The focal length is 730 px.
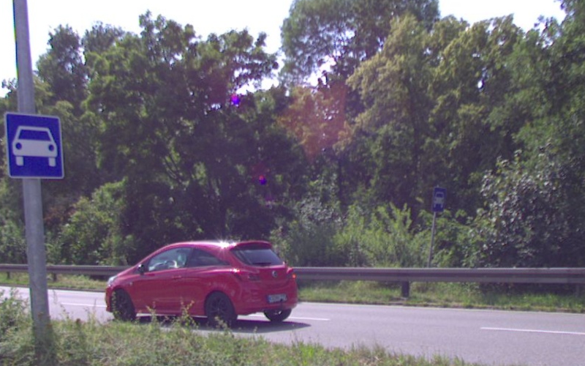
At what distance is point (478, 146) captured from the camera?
1562 inches

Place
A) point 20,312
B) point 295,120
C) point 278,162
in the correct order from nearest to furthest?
1. point 20,312
2. point 278,162
3. point 295,120

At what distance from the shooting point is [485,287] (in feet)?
55.9

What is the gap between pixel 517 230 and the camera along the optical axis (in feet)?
53.9

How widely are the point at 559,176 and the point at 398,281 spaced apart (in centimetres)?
427

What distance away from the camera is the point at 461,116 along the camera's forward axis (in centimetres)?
3705

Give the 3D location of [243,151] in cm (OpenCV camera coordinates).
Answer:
(-160, -97, 2374)

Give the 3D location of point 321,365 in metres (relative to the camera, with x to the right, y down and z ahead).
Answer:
(0.29, 1.79, 7.22)

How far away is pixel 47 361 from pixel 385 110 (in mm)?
35270

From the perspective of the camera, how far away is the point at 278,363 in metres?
7.50

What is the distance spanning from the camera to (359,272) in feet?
58.9

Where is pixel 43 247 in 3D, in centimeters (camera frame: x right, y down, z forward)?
(-1293, 326, 3750)

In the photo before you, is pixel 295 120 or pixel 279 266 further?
pixel 295 120

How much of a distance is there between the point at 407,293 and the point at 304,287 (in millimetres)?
6409

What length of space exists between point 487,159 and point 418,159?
467 cm

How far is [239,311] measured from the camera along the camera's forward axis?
11669mm

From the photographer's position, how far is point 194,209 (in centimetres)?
2639

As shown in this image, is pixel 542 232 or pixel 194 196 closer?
pixel 542 232

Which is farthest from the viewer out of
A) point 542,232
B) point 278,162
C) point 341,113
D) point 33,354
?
point 341,113

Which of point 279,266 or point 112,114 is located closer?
point 279,266

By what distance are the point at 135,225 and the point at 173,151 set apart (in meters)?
5.83

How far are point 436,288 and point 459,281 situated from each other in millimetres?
1563

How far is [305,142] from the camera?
166 ft
